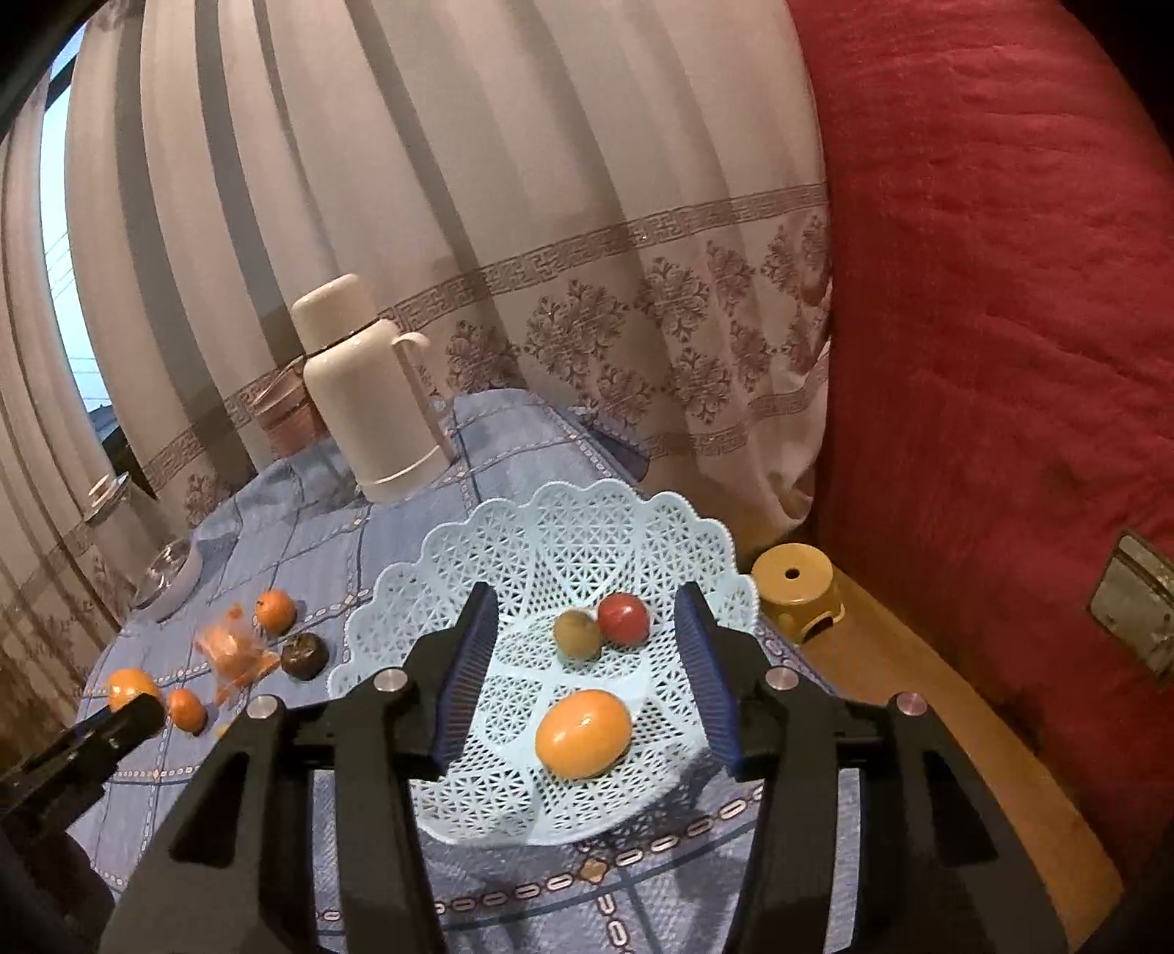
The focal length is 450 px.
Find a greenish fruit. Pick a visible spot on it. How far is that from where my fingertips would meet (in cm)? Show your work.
Where the fingertips would meet: at (584, 605), depth ≈ 12.9 cm
Greenish fruit: at (577, 635), depth ≈ 22.7 cm
Ahead = object depth − fingertip depth = 22.7 − 12.9 = 9.8 cm
Right of the fingertips ≈ -0.3 cm
Down from the fingertips ≈ 4.4 cm
Total distance = √(ahead² + right² + down²) = √(9.8² + (-0.3)² + 4.4²) = 10.7 cm
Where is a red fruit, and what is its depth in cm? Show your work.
Position in the image: (624, 618)
Edge pixels: (596, 620), (651, 620)
Apparent size = 651 − 596 = 55 px
True size ≈ 2.9 cm
Depth = focal length × true size / apparent size = 450 × 2.9 / 55 = 23.7 cm
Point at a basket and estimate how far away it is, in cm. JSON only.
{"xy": [588, 522], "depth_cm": 28.4}
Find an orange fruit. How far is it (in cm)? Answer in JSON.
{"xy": [584, 732], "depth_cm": 16.7}
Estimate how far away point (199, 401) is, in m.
0.544
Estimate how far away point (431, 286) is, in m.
0.625
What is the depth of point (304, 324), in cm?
38.5
